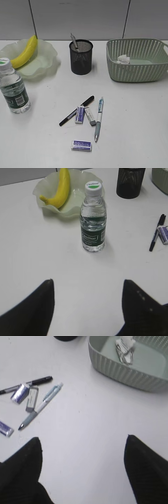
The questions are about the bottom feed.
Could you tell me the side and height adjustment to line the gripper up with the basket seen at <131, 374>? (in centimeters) 9.7 centimeters right and 0.3 centimeters up
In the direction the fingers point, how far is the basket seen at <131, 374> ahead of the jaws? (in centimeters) around 24.0 centimeters
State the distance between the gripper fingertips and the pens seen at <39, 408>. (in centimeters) around 28.5 centimeters
